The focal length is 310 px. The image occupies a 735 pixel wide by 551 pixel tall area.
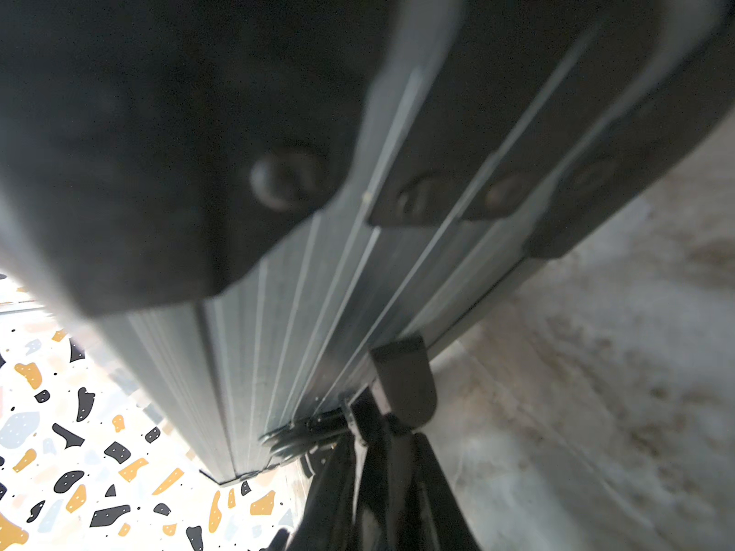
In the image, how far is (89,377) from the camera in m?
0.678

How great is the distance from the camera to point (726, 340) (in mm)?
51

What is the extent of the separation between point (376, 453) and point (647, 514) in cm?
6.1

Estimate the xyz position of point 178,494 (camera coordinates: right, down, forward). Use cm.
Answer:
(-38.6, 42.1, 66.1)

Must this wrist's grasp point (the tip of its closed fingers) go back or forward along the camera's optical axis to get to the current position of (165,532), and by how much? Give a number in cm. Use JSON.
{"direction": "forward", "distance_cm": 54.0}

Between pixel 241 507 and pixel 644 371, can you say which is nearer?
pixel 644 371

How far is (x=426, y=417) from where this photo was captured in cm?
7.5

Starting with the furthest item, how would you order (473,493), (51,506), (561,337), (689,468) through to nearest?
(51,506) > (473,493) > (561,337) > (689,468)

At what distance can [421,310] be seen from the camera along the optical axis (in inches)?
2.62

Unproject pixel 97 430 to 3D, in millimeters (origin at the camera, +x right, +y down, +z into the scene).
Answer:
(-543, 292, 654)

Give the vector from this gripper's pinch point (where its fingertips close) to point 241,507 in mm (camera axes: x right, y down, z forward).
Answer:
(-274, 416, 589)

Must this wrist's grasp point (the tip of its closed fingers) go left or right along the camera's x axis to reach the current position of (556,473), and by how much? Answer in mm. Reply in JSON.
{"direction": "right", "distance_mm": 48}

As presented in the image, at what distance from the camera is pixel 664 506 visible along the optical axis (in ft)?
0.204

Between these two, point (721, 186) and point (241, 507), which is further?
point (241, 507)

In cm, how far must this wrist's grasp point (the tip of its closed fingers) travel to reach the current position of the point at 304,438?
4.1

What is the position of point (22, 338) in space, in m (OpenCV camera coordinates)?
(-0.695, 0.119, 0.661)

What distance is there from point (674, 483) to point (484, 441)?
5.6 centimetres

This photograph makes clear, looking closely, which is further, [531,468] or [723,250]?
[531,468]

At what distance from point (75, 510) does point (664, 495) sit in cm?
89.2

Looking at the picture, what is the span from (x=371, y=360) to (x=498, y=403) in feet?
0.165

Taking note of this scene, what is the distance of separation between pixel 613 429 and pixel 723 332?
1.22 inches

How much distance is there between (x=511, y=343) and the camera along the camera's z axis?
0.094 metres

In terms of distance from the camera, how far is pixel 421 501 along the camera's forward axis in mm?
68

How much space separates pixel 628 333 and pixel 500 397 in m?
0.046

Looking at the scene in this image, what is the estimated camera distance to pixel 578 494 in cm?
7.9

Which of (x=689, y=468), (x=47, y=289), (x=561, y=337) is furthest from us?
(x=561, y=337)

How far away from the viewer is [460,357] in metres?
0.117
